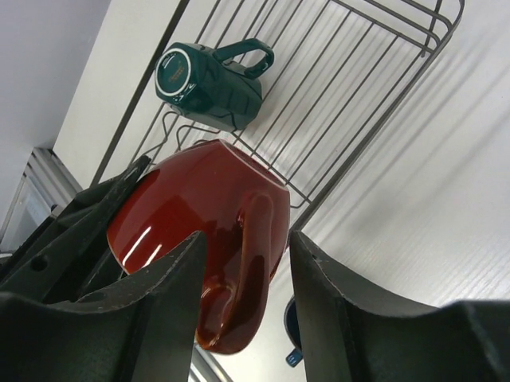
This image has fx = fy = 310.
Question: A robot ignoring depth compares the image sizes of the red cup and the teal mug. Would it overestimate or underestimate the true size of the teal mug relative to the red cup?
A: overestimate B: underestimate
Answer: B

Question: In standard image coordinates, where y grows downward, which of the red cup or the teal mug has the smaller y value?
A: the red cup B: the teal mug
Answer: B

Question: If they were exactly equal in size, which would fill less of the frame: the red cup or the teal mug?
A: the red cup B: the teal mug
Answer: B

